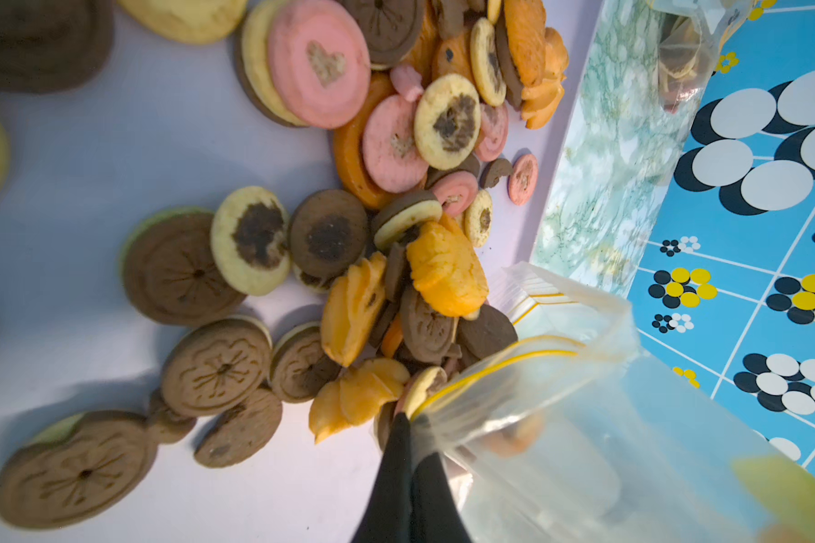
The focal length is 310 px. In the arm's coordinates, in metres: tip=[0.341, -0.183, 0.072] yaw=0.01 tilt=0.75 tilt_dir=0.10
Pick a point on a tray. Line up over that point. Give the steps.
Tray: at (157, 139)
Where the gripper would land: (371, 396)
Error right in the picture: about -0.035 m
Error up in the picture: about 0.079 m
Picture right, in the arm's axes = (cos(yaw), sin(yaw)) = (cos(0.01), sin(0.01)) = (1.000, 0.010)
Picture up, in the arm's axes = (-sin(yaw), cos(yaw)) = (-0.010, 1.000)
Move = error right * picture right + error up * picture up = -0.035 * (1.000, 0.010) + 0.079 * (-0.010, 1.000) = (-0.036, 0.079) m
Goal = tip + move = (0.341, -0.183) + (-0.036, 0.079) = (0.305, -0.104) m
Length of the move = sqrt((-0.036)^2 + 0.079^2) = 0.087 m
Lined up to begin with (within 0.02 m)? 0.087 >= 0.02, so no
